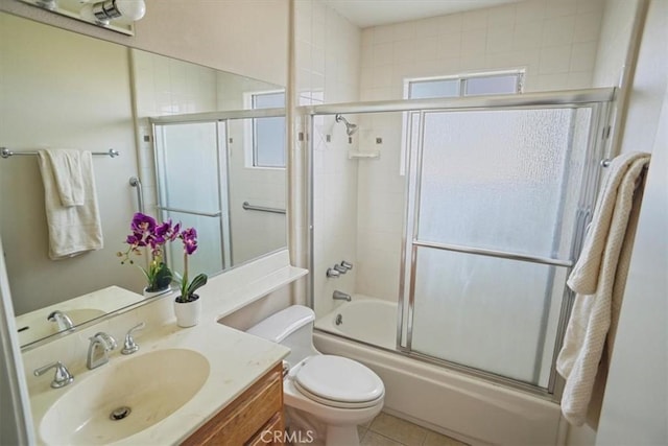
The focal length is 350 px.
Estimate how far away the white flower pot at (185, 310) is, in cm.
139.2
